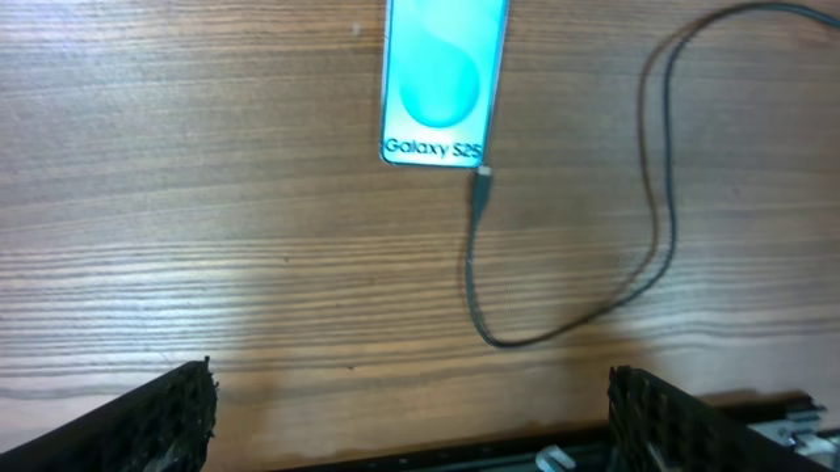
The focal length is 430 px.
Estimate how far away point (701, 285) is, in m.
0.371
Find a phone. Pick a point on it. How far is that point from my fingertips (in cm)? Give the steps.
Where the fingertips would meet: at (416, 387), depth ≈ 9.5 cm
Phone: at (444, 33), depth ≈ 25.2 cm
Forward = object depth - fingertip depth = 25.2 - 9.5 = 15.7 cm
Right of the fingertips ≈ 1.5 cm
Down from the fingertips ≈ -15.5 cm
Total distance = sqrt(forward^2 + right^2 + down^2) = sqrt(15.7^2 + 1.5^2 + (-15.5)^2) = 22.1 cm
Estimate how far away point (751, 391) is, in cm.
43.9
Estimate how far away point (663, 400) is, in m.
0.080
